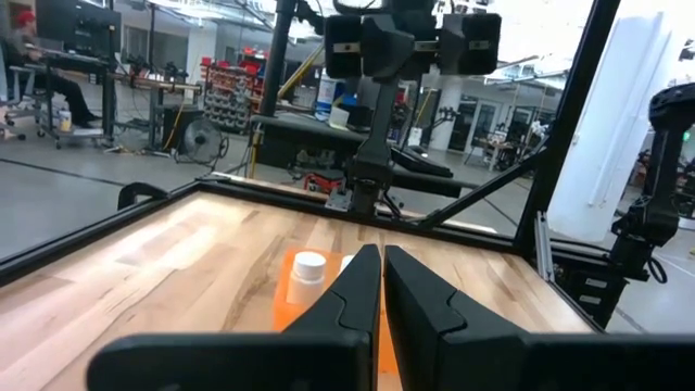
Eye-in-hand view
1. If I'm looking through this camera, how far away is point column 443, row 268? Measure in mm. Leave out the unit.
677
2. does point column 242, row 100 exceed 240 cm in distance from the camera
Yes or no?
Yes.
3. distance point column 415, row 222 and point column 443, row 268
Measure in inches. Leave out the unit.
7.9
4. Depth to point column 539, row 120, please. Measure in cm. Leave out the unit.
466.0
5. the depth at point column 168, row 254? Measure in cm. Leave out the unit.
52.7
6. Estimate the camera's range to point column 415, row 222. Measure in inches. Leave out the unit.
33.8
